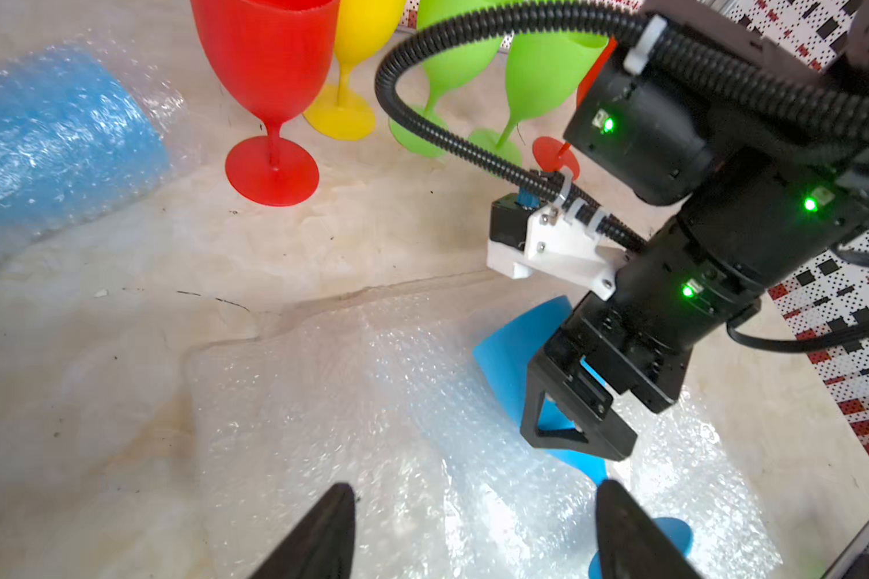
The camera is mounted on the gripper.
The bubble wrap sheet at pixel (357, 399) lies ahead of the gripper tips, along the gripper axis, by 6 in.
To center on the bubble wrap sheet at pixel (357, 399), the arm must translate left.
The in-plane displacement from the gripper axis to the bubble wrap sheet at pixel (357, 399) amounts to 3 in to the left and 5 in down.
